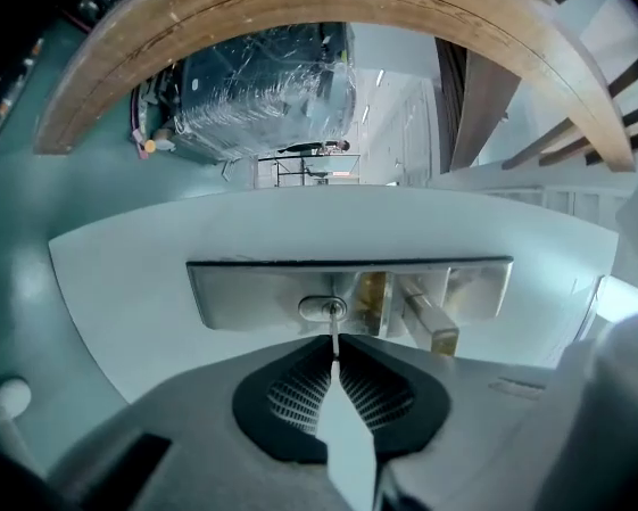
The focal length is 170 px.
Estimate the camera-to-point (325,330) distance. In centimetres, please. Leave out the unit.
13.8
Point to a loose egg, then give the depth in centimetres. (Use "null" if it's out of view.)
null
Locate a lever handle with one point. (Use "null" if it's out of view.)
(428,321)
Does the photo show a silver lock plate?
yes
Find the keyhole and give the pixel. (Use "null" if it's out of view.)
(325,307)
